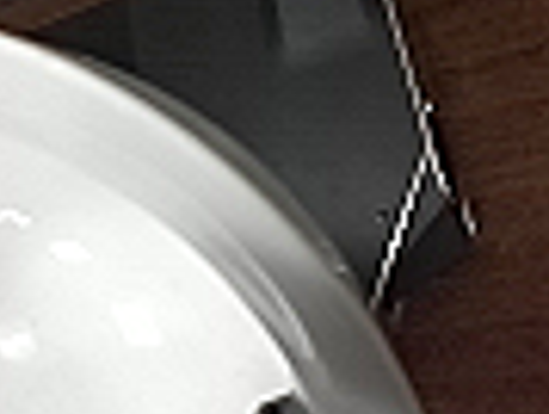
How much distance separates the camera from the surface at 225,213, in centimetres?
roughly 10.6 centimetres
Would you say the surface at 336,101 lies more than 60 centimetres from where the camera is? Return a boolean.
false
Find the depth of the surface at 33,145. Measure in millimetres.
roughly 118 millimetres
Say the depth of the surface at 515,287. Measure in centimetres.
roughly 51.8 centimetres
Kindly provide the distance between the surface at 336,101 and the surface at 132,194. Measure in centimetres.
roughly 34.9 centimetres
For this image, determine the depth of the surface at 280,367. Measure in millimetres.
roughly 148 millimetres
